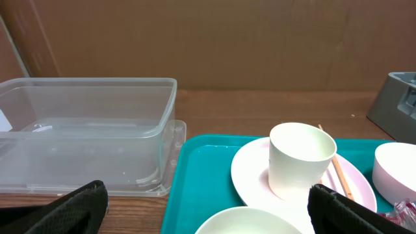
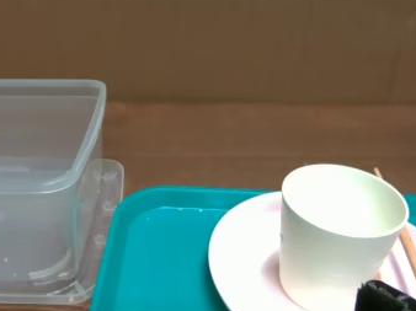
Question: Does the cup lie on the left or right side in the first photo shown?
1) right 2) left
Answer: 1

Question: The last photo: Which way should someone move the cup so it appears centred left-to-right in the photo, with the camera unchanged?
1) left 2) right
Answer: 1

